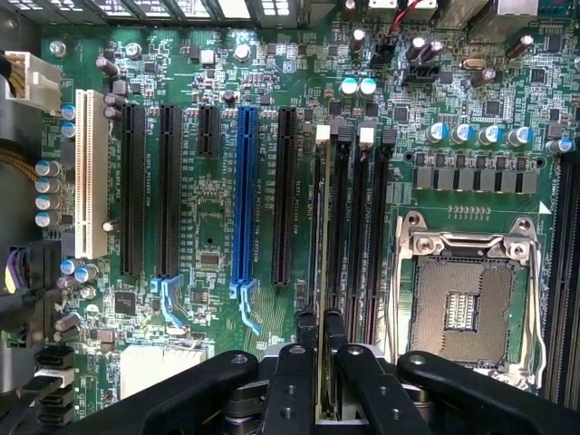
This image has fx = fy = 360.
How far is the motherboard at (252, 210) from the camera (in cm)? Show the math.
Real size ≈ 27.1 cm
Endpoints: (38, 223), (557, 193)
Size in pixels = √((557 − 38)² + (223 − 193)²) = 520 px
Distance from the camera = focal length × real size ÷ size in pixels = 360 × 27.1 ÷ 520 = 18.8 cm
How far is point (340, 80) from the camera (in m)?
0.183
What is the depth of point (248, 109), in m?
0.177
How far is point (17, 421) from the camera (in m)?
0.171
